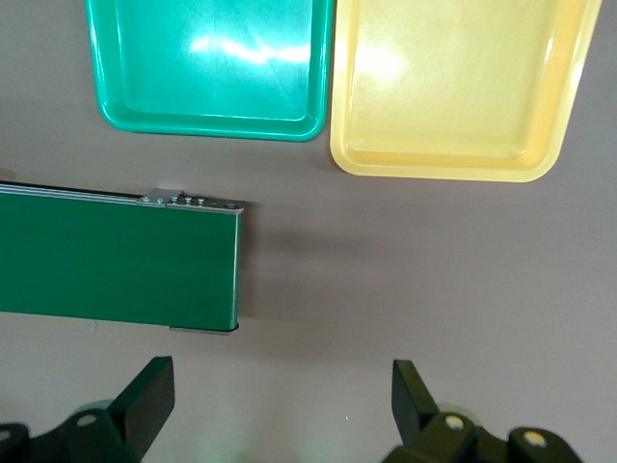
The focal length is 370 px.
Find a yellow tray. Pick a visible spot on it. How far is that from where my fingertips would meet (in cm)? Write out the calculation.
Where the fingertips would meet: at (286, 369), depth ~ 16.4 cm
Yellow tray: at (455, 89), depth ~ 42.4 cm
Ahead = object depth - fingertip depth = 42.4 - 16.4 = 26.0 cm
Right of the fingertips ~ 17.6 cm
Down from the fingertips ~ -22.4 cm
Straight-line distance = sqrt(ahead**2 + right**2 + down**2) = sqrt(26.0**2 + 17.6**2 + (-22.4)**2) = 38.6 cm
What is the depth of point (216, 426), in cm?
59.9
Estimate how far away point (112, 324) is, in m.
0.533
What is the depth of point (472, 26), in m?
0.402
